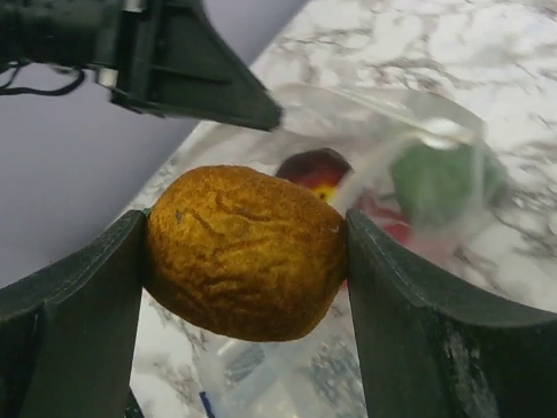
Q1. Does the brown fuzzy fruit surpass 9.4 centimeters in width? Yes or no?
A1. No.

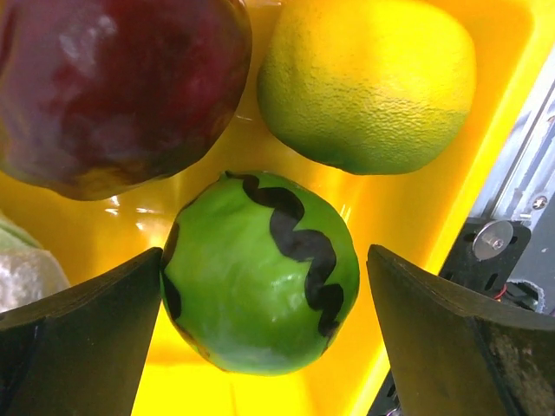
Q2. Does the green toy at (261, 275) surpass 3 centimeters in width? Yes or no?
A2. Yes.

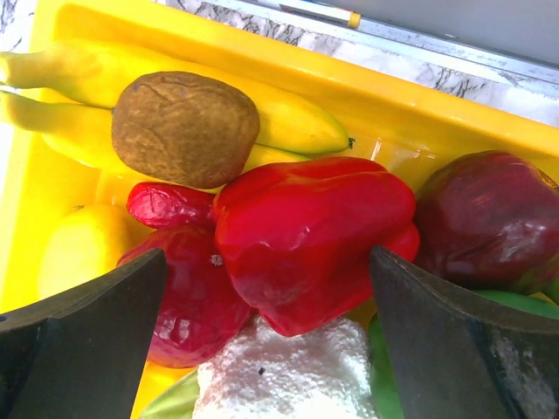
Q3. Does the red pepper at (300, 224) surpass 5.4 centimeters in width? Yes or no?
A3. Yes.

